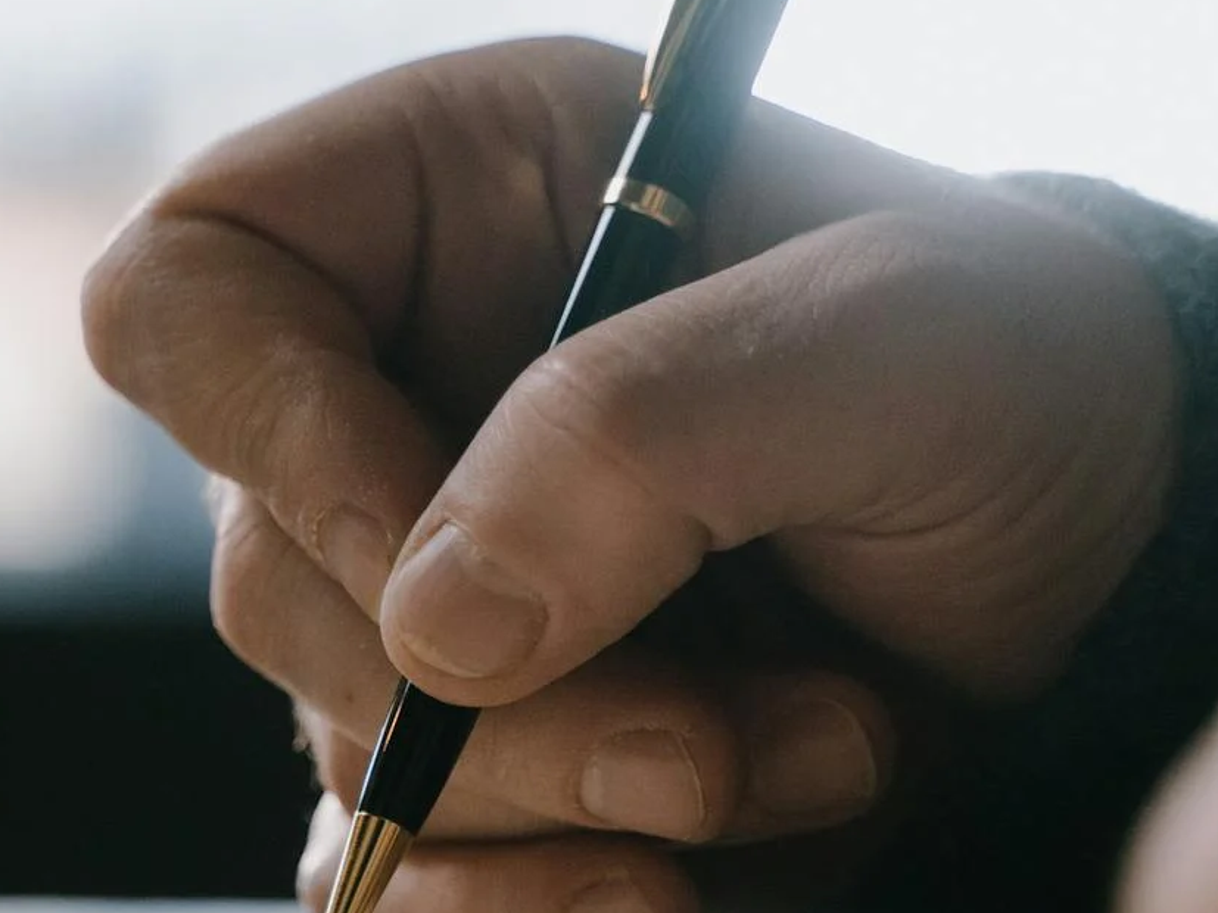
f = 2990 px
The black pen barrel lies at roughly 32.1 centimetres from the camera.
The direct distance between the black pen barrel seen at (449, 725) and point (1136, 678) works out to 8.7 centimetres.
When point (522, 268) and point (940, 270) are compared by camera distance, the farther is point (522, 268).
